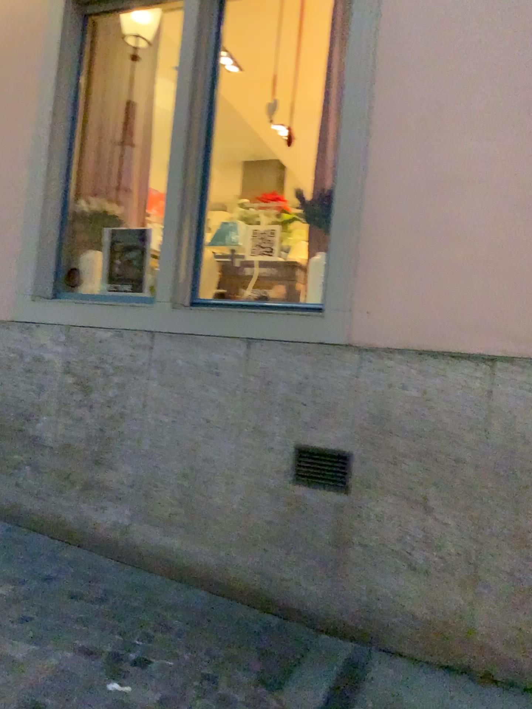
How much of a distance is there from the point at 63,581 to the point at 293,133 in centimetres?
296

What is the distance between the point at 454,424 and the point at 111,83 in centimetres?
340

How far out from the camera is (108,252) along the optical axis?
12.5ft

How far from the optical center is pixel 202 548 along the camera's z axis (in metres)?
3.14

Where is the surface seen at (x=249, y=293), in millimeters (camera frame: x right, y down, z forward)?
(-97, -332, 3652)

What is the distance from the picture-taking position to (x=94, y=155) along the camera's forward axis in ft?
13.8

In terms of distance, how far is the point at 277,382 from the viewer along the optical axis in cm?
308

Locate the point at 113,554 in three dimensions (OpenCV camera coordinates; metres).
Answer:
(-0.86, 1.18, 3.33)

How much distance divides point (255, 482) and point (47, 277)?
196cm

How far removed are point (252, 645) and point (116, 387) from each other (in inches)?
63.1

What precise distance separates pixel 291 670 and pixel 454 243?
2.05m

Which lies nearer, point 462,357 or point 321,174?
point 462,357

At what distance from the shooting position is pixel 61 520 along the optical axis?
3.50 metres

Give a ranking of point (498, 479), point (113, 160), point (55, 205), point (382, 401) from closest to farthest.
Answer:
point (498, 479), point (382, 401), point (55, 205), point (113, 160)

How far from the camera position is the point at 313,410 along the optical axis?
299 centimetres

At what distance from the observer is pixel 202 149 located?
3.56m

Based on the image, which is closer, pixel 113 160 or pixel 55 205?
pixel 55 205

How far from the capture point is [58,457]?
140 inches

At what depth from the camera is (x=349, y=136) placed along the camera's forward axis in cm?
305

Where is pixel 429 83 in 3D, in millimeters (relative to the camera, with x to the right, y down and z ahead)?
(818, -1312, 2912)

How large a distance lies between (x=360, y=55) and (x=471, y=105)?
2.16 feet

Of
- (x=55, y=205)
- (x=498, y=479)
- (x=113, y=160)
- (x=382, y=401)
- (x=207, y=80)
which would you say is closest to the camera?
(x=498, y=479)
